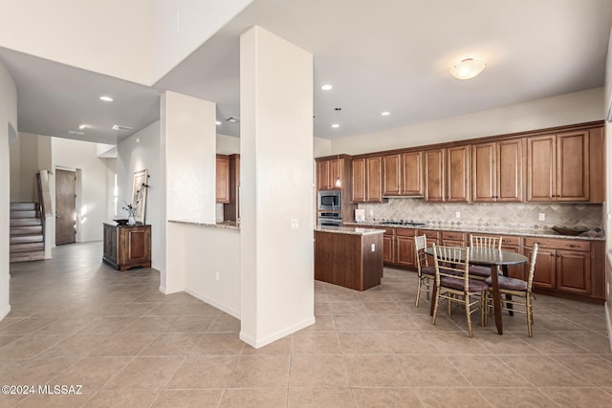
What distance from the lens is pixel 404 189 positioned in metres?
6.15

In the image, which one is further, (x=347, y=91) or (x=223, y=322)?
(x=347, y=91)

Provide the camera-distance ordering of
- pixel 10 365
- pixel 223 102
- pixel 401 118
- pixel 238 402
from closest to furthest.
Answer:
pixel 238 402 → pixel 10 365 → pixel 223 102 → pixel 401 118

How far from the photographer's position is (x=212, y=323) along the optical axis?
10.7 feet

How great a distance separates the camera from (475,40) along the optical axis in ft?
9.96

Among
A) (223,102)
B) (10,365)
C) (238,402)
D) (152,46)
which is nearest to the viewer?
(238,402)

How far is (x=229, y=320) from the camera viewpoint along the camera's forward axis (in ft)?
11.0

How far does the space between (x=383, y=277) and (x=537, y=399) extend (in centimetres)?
323

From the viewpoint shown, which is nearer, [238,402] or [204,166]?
[238,402]

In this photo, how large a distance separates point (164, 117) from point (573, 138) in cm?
595

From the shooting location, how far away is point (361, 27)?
110 inches

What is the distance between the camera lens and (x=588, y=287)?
3.87 m

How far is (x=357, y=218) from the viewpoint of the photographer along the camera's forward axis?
7117 mm

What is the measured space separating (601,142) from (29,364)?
685 cm

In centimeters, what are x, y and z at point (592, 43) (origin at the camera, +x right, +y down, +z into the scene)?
(301, -169, 308)

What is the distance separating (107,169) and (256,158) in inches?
437

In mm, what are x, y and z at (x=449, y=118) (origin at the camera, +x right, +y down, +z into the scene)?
(2855, -1707, 5801)

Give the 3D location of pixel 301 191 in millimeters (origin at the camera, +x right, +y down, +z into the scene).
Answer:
(-46, -134, 3154)

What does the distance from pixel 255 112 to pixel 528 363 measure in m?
3.21

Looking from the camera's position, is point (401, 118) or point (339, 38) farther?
point (401, 118)

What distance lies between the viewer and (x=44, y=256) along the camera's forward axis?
279 inches

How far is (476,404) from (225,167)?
606 cm

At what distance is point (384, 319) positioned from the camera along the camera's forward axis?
336 cm
